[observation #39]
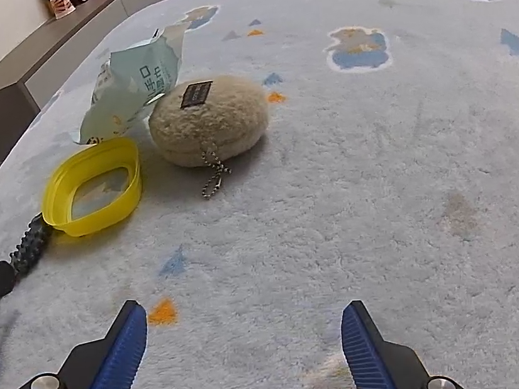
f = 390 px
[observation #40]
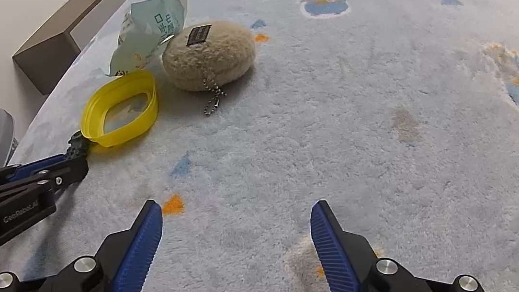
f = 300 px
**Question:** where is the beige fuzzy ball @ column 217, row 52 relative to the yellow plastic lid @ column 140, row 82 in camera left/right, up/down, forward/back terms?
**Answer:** right 7.4 cm, up 1.1 cm and back 5.0 cm

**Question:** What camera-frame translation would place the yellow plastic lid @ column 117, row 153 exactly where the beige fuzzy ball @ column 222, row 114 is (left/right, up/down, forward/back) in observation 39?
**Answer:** right 7.7 cm, up 1.2 cm and back 4.9 cm

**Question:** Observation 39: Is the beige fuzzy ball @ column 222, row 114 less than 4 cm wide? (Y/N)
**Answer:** N

